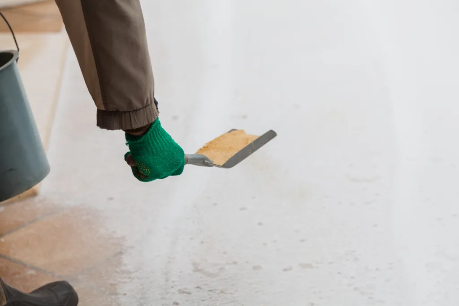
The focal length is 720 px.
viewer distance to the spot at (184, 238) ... 1.435 meters
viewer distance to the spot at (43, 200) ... 1.551 meters
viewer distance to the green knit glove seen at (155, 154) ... 1.133 meters
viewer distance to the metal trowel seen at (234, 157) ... 1.401 meters
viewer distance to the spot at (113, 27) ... 1.004 meters
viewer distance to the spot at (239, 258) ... 1.377 meters
